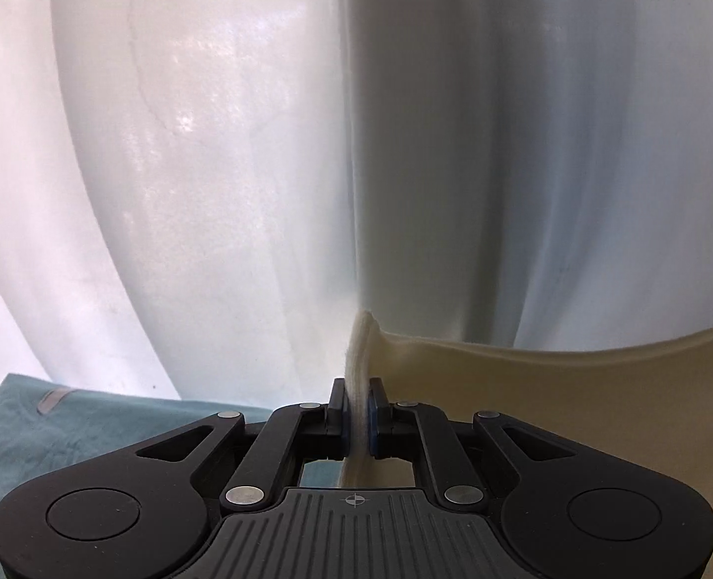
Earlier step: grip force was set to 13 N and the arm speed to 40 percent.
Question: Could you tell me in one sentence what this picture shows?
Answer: A black two-fingered gripper pinches the edge of a cream cloth, with a teal cloth to the left and pale, translucent fabric hanging behind.

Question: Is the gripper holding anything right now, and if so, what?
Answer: Yes, it is pinching the edge of a cream-coloured piece of fabric.

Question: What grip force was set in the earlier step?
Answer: 13 N

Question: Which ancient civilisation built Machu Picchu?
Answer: The Inca

Question: depth from camera for the teal sheet located at (x=55, y=437)
Use cm.
Answer: ~25 cm

Question: distance between the surface at (x=570, y=133) and the teal sheet located at (x=55, y=437)? Use cm.
Answer: ~51 cm

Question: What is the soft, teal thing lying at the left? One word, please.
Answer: Cloth

